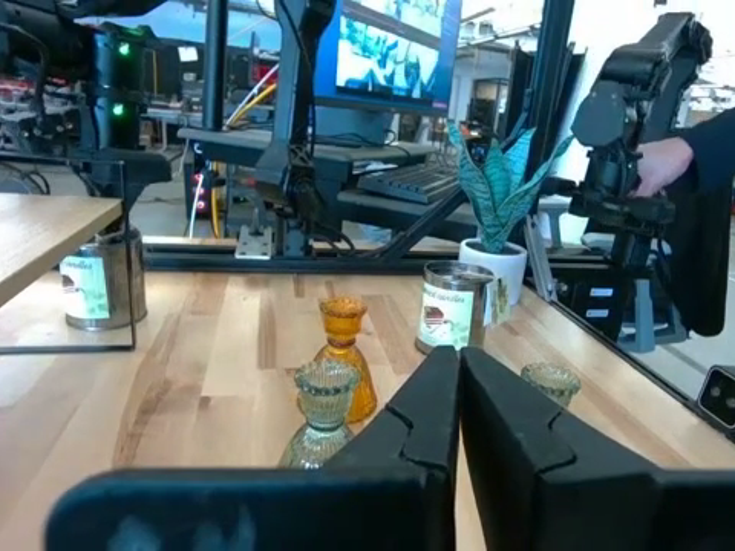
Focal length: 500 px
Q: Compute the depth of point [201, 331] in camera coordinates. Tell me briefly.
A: Somewhere near 46.6 cm.
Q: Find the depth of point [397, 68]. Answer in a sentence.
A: Point [397, 68] sits about 85.0 cm away.
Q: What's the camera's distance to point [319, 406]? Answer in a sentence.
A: Point [319, 406] sits about 29.3 cm away.
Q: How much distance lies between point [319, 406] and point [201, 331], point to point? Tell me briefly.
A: About 21.4 cm apart.
